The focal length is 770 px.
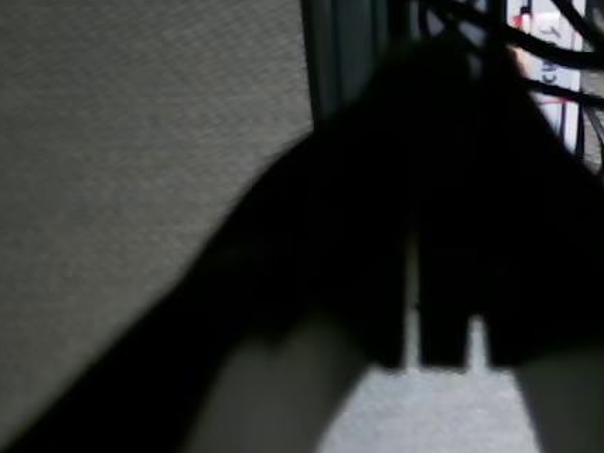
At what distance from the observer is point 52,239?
764 millimetres

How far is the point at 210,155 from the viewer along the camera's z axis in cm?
69.3

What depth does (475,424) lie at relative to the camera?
856 millimetres

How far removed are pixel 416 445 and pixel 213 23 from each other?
1.734ft

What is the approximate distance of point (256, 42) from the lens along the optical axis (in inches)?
24.61

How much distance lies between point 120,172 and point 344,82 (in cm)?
22.6

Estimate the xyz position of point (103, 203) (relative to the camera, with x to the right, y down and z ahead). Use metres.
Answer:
(-0.172, -0.023, 0.733)

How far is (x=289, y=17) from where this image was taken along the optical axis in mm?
609

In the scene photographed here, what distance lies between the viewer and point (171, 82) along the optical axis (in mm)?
654

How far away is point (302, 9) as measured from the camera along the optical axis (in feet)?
1.97

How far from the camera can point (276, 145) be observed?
26.69 inches

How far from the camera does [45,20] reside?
63.5cm

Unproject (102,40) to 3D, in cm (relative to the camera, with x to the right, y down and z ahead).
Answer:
(-15.5, -15.0, 63.9)

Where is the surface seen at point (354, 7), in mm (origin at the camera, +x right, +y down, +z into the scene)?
(41, -167, 577)
